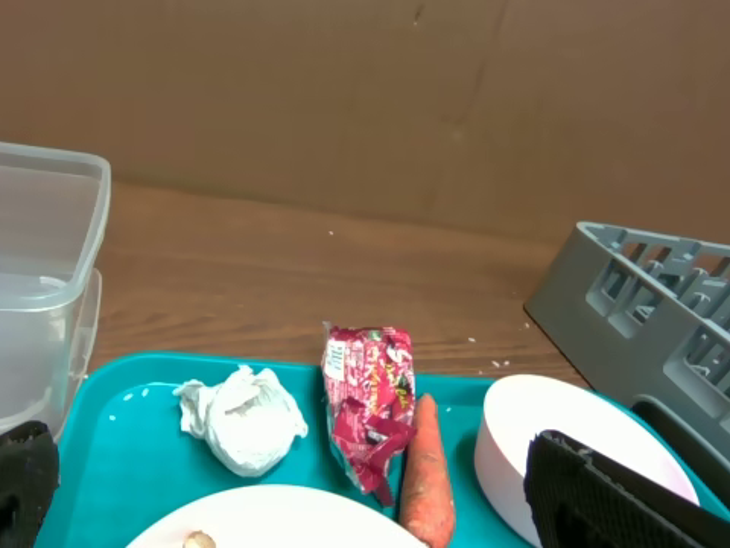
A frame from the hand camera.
[request] To stack the white tissue on top of the red crinkled snack wrapper, which way across the picture must the white tissue be moved, right or left?
[reply] Right
[request] If this image were displayed normally, would the white tissue show up on the left or right half?
[reply] Left
[request] When packing items in order from the camera's right side to its left side, would the gripper be packed after the red crinkled snack wrapper?
[reply] Yes
